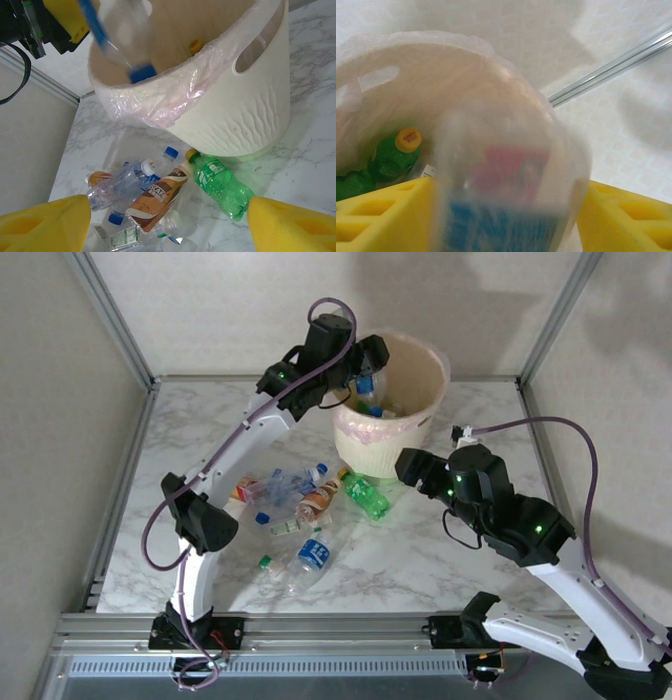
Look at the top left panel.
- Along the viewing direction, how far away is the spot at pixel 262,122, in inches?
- Around 11.8 in.
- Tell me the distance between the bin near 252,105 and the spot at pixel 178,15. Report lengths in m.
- Around 0.238 m.
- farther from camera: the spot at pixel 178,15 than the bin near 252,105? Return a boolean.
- True
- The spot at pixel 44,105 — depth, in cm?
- Looks like 84.8 cm.
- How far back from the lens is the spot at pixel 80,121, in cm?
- About 82.7 cm.
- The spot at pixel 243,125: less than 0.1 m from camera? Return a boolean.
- False
